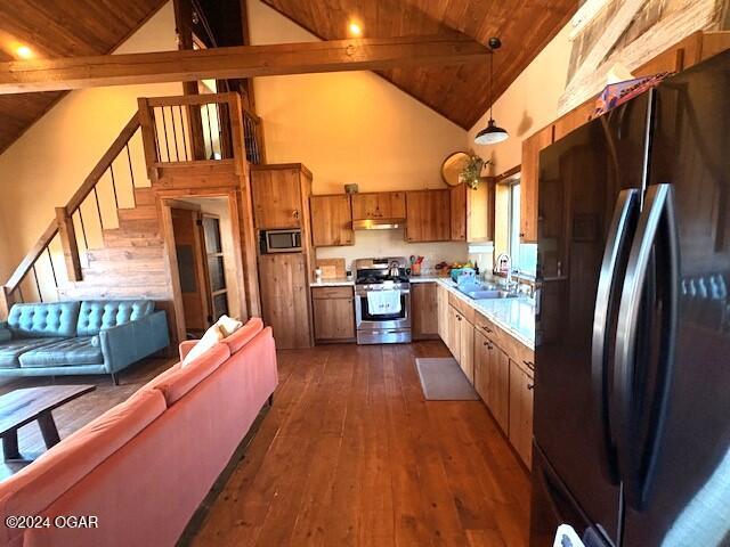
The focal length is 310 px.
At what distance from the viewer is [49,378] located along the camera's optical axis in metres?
3.63

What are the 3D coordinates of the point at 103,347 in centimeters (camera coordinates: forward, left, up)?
(335, 284, -80)

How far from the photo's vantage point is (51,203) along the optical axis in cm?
518

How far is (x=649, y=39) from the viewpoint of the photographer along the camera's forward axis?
3.83 ft

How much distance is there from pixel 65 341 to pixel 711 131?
5354 millimetres

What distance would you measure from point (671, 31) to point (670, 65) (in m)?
0.19

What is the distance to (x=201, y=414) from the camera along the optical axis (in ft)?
5.47

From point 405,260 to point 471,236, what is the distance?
1.22 meters

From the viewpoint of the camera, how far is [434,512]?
1729 millimetres

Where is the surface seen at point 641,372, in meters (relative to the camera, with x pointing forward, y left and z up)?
(0.67, -0.60, -0.21)

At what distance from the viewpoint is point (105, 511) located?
3.46 feet

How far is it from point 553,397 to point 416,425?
1638 millimetres

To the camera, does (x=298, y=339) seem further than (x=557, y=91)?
Yes

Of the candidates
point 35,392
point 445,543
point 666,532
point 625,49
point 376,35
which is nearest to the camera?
point 666,532

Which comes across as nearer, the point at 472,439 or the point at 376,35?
the point at 472,439

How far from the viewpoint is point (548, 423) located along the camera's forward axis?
1.14m

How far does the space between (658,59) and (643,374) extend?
1.12m

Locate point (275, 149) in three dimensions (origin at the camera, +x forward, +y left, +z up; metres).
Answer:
(4.88, 1.41, 1.95)

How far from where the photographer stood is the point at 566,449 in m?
1.02

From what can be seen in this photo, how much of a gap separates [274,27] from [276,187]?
8.30 ft

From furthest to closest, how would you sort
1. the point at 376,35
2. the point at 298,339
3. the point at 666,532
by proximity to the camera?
the point at 298,339 → the point at 376,35 → the point at 666,532

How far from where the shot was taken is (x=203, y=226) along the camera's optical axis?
531 cm

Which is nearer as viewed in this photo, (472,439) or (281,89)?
(472,439)
